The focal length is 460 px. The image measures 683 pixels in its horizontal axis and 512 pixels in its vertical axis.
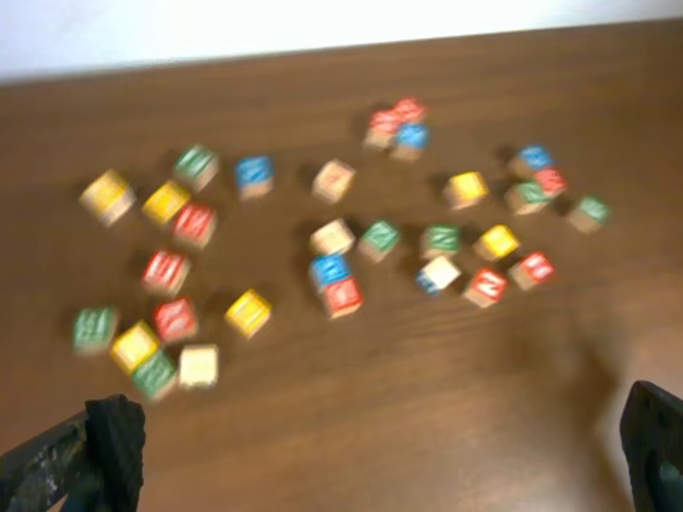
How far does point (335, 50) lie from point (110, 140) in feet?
1.030

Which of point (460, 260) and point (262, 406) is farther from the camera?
point (460, 260)

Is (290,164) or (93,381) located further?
(290,164)

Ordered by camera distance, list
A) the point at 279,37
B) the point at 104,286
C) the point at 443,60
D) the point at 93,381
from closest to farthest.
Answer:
the point at 93,381, the point at 104,286, the point at 279,37, the point at 443,60

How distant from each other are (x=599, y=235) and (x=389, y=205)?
0.930ft

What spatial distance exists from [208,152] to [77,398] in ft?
0.973

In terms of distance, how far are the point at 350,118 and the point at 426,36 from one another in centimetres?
19.0

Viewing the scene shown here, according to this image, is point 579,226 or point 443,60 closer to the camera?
point 579,226

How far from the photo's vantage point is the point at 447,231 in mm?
525

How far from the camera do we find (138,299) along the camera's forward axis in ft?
1.601

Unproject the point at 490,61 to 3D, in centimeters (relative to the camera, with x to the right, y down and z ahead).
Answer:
(22.1, -28.8, 67.1)

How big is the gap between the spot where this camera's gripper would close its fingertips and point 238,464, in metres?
0.398

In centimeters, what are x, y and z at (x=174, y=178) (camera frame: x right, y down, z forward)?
(-19.2, -8.9, 54.4)

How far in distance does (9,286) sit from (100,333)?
0.387ft

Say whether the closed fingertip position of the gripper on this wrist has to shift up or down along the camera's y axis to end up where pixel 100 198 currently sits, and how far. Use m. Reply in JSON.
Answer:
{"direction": "up", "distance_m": 0.094}

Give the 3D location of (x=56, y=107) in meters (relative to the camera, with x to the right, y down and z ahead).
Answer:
(-0.335, -0.175, 0.560)

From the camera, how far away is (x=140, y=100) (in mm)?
577

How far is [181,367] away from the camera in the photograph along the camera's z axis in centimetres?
44.0

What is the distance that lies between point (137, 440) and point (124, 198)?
1.516 ft

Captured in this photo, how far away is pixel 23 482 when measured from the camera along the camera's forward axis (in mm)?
66

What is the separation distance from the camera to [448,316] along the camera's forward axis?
52.1cm

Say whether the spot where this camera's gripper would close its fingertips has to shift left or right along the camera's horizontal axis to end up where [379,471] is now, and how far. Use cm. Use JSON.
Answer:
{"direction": "right", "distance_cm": 3.3}

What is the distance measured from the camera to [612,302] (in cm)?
55.3

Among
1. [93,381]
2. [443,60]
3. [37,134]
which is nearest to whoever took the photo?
[93,381]

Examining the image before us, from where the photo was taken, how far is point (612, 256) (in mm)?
576

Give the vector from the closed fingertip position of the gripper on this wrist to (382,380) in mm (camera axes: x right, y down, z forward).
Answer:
(39, 98, 392)

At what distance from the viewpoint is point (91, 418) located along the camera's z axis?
0.082 m
